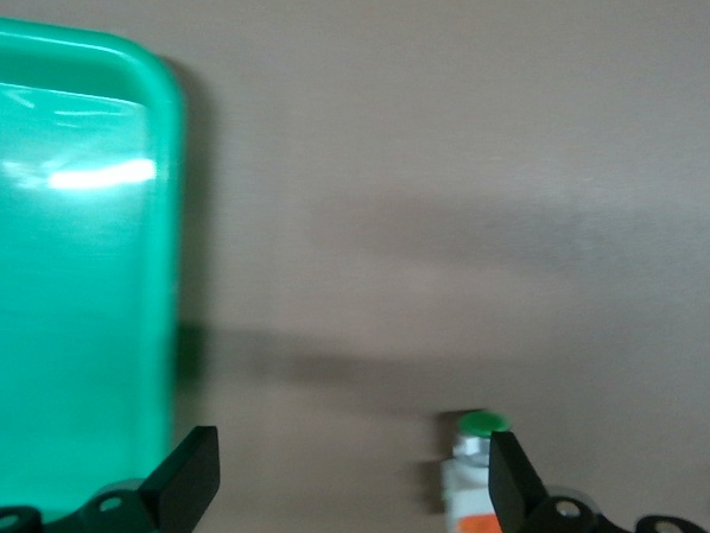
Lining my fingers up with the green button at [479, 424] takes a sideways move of 5.9 cm to the right.
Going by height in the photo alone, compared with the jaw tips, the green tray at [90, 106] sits higher.
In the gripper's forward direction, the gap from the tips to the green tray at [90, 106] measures 5.2 cm.
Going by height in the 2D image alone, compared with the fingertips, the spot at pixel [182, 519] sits lower.
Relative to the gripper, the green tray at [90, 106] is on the left.
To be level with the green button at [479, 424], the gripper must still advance 7.0 cm.
